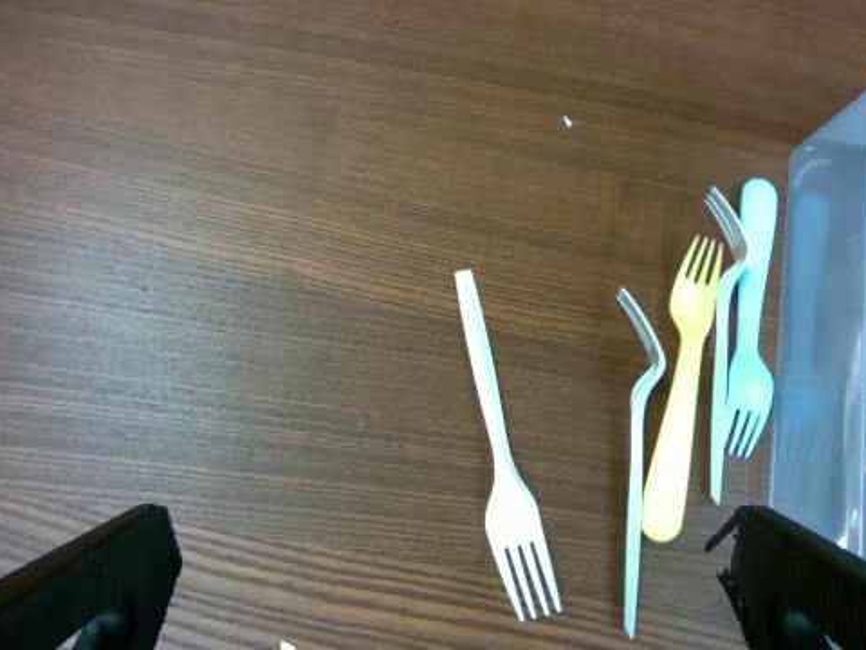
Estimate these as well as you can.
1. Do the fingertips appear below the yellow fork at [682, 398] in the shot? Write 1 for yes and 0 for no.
1.
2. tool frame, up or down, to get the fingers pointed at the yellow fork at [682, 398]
In the gripper's frame, the vertical direction toward the yellow fork at [682, 398] is down.
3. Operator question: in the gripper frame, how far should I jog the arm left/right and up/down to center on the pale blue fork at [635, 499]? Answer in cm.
You'd move 8.9 cm to the right and 13.1 cm down.
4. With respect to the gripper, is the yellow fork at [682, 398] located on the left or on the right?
Right, judging by the image.
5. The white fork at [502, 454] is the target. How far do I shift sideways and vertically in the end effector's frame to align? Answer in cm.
To line the gripper up with the white fork at [502, 454] in its own frame, it should move 2.2 cm to the right and 10.8 cm down.
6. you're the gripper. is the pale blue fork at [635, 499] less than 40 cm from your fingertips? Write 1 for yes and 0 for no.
1
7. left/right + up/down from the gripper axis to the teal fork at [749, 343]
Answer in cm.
To center the teal fork at [749, 343] on the tool axis, the gripper moves 15.7 cm to the right and 7.4 cm down.
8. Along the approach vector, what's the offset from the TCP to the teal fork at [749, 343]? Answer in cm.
Roughly 20.7 cm.
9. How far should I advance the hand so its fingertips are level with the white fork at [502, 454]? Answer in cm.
Looks like 15.7 cm.
